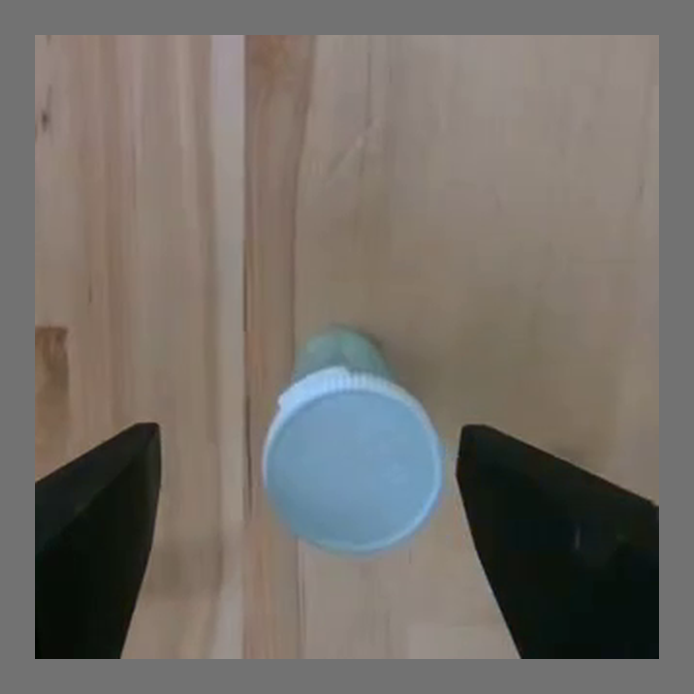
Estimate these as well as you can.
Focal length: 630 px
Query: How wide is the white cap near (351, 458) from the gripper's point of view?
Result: 2.9 centimetres
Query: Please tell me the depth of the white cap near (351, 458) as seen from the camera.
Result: 10.1 centimetres
